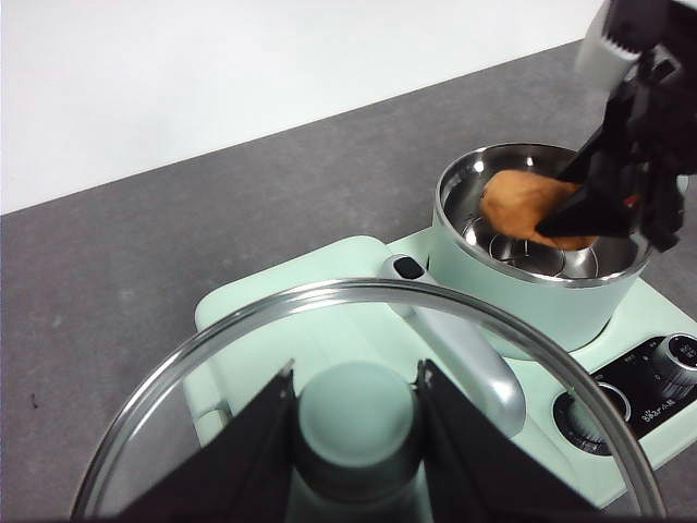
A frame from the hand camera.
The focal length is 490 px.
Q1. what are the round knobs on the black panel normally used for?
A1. they're normally turned to adjust the appliance's settings, like the heat.

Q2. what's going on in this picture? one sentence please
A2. a gripper is holding a clear lid close to the camera while another black gripper holds an orange-brown item over an open pot on a mint green cooking appliance.

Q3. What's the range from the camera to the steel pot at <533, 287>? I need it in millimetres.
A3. approx. 326 mm

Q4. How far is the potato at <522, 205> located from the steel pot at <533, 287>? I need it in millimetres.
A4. approx. 66 mm

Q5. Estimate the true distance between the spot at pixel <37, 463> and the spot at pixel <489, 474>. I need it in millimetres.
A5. approx. 423 mm

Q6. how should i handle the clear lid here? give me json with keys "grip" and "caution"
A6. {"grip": "hold it by the round knob in the middle", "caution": "keep it level and set it down gently so it doesn't knock against anything"}

